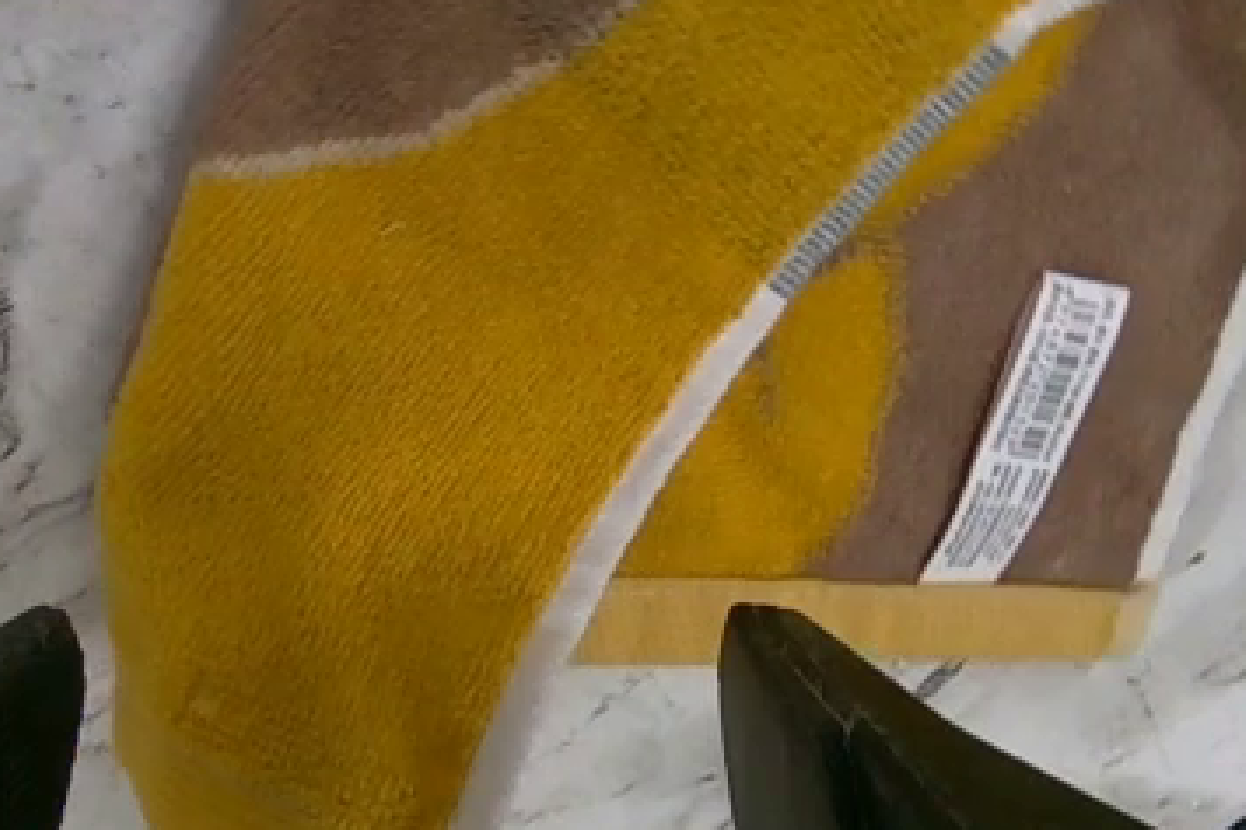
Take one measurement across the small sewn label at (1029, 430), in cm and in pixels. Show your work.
Actual span ≈ 5.1 cm
Edge pixels: (969, 578), (1091, 280)
Span in pixels = √((1091 − 969)² + (578 − 280)²) = 322 px
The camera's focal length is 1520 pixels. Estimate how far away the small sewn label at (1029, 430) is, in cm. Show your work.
Distance = focal length × actual span / span in pixels = 1520 × 5.1 / 322 = 24.1 cm
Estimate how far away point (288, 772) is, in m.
0.17
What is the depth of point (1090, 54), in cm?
21.5
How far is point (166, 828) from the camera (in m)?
0.18
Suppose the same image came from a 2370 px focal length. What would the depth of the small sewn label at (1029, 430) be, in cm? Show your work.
Distance = focal length × actual span / span in pixels = 2370 × 5.1 / 322 = 37.5 cm
